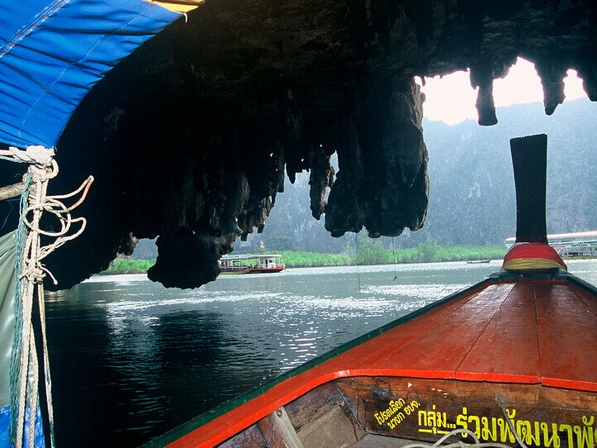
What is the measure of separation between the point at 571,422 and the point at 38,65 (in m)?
3.13

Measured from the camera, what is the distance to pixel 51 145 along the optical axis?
80.8 inches

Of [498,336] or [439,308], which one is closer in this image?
[498,336]

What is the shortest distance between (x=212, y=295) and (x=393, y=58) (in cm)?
2325

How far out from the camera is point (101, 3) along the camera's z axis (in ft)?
4.70

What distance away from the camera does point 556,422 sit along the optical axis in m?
2.25

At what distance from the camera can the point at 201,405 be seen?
6.91 metres

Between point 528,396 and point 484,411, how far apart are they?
0.84 feet

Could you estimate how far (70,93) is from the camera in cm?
186

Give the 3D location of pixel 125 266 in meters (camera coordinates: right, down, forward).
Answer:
(-26.78, 6.59, 63.13)

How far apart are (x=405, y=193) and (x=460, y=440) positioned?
656 cm

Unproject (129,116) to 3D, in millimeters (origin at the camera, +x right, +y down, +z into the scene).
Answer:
(-3742, -2364, 8972)

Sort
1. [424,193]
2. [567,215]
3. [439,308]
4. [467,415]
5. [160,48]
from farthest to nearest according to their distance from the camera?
[567,215] → [424,193] → [160,48] → [439,308] → [467,415]

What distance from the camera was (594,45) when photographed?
658cm

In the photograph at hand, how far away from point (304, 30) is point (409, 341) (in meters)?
4.94

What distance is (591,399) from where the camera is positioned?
218 cm

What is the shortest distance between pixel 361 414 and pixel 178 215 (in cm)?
747

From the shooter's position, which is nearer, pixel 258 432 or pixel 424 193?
pixel 258 432

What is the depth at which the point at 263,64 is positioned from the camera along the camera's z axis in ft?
23.8

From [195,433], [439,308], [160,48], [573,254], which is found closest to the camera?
[195,433]

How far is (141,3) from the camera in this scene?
4.86 feet

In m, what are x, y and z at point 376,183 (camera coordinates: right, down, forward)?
(1.56, -0.82, 8.18)
